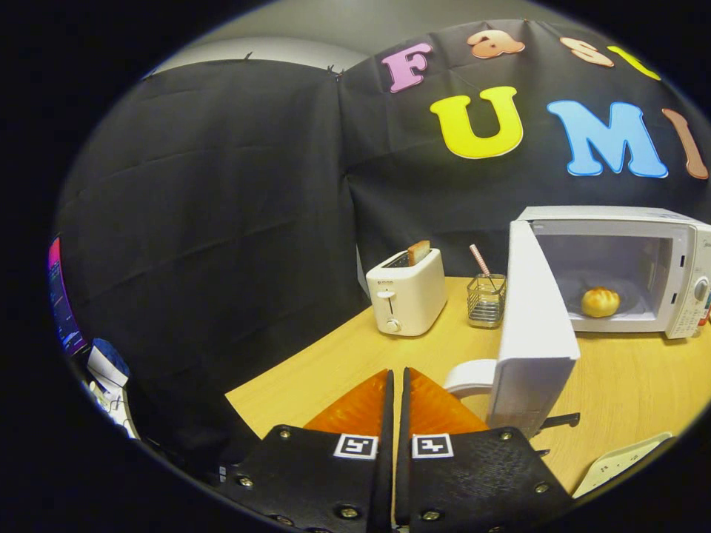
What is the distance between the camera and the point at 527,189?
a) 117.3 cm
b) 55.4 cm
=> b) 55.4 cm
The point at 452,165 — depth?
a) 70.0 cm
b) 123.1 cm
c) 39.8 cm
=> a) 70.0 cm
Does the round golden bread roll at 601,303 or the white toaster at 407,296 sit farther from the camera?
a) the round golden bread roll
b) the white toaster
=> b) the white toaster
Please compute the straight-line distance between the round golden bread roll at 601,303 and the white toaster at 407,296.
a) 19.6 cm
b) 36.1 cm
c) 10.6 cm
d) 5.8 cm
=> b) 36.1 cm
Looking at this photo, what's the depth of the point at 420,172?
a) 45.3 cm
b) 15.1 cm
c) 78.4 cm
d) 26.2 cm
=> c) 78.4 cm
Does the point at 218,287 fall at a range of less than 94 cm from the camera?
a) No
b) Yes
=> b) Yes
